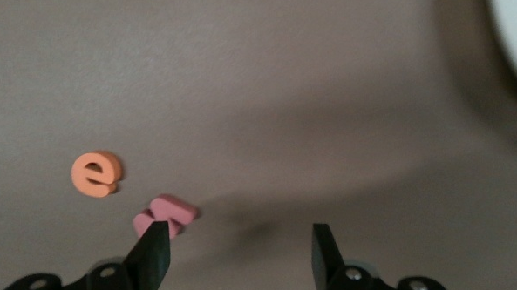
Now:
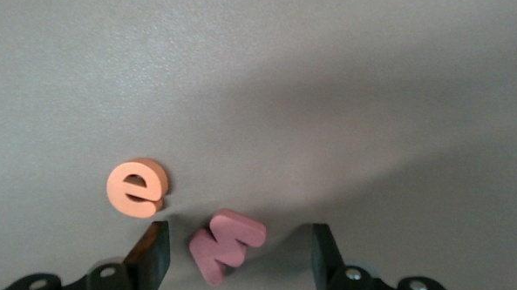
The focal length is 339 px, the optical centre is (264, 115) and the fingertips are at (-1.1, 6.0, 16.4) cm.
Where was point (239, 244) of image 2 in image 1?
[172, 221]
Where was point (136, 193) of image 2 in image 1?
[94, 178]
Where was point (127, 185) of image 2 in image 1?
[88, 170]
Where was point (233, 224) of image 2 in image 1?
[168, 205]
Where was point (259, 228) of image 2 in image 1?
[188, 210]
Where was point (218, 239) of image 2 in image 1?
[156, 217]
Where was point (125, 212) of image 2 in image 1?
[85, 193]
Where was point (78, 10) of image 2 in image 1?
[59, 34]
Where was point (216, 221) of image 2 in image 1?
[155, 203]
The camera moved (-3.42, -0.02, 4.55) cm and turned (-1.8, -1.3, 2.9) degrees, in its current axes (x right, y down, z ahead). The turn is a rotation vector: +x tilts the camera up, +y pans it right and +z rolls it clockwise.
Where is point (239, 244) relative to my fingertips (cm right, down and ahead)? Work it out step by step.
Same point in image 1: (172, 221)
Lens distortion: small
Corrected for the turn = (172, 221) rotated by (1.8, 1.3, -2.9) degrees = (186, 213)
Shift in x = 186 − 239 = -53 px
Pixels from centre = 186 − 264 = -78 px
Depth = (focal length × move right − pixels from centre × move ahead) / shift = (339 × (-3.42) − (-78) × 4.55) / (-53) = (-1159.38 − (-354.9)) / (-53) = -804.48 / (-53) = 15.2 cm
Right of the camera = (x − centre x) × depth / focal length = (239 − 264) × 15.2 / 339 = -1.1 cm
Down from the camera = (y − centre y) × depth / focal length = (244 − 115) × 15.2 / 339 = 5.8 cm
From the fingertips = (right, down, depth) − fingertips = (-1.1, 5.8, 15.2) − (-1.1, 6.0, 16.4) = (0.0, -0.2, -1.2) cm
Between the fingers? yes
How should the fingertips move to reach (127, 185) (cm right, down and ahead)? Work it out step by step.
Same point in image 1: (88, 170)
Lens distortion: small, but the point shifts too little to triangulate reliably
Depth ≈ 14.8 cm
Right of the camera = (x − centre x) × depth / focal length = (127 − 264) × 14.8 / 339 = -6.0 cm
Down from the camera = (y − centre y) × depth / focal length = (185 − 115) × 14.8 / 339 = 3.1 cm
From the fingertips = (right, down, depth) − fingertips = (-6.0, 3.1, 14.8) − (-1.1, 6.0, 16.4) = (-4.9, -2.9, -1.6) cm
Between the fingers? no
